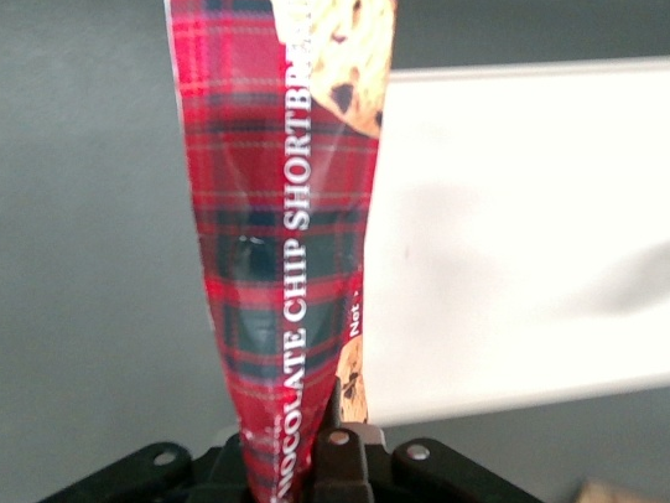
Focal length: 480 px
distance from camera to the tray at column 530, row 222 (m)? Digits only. 0.372
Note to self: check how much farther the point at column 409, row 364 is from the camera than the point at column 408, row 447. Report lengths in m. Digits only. 0.279
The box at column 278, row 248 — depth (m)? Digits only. 0.089
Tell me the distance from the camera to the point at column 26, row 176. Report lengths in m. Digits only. 0.313
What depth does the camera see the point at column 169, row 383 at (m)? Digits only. 0.364
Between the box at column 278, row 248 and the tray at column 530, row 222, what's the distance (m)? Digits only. 0.327
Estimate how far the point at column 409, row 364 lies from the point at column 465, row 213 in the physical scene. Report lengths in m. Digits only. 0.129
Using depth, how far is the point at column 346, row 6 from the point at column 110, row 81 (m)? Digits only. 0.275
